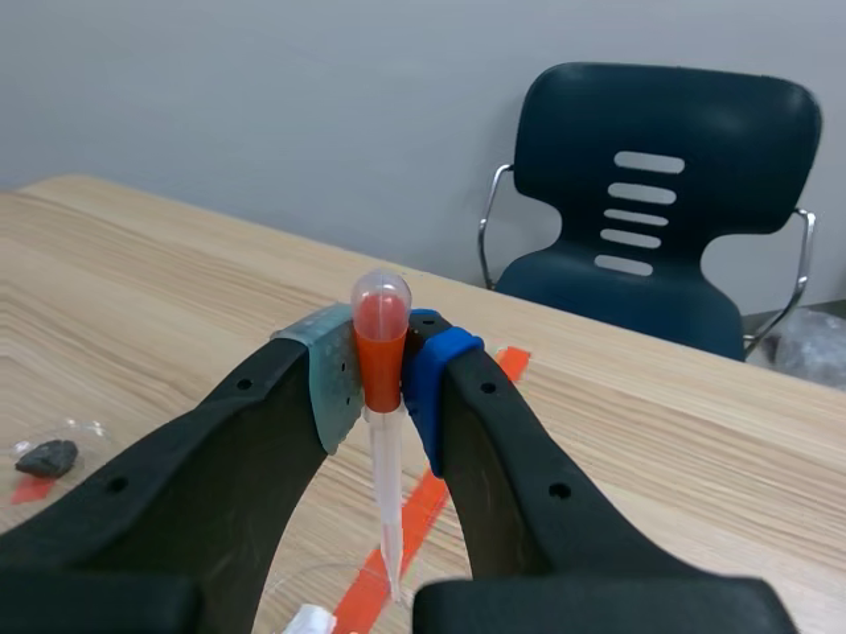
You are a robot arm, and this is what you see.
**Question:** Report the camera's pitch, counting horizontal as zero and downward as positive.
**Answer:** approximately 39°

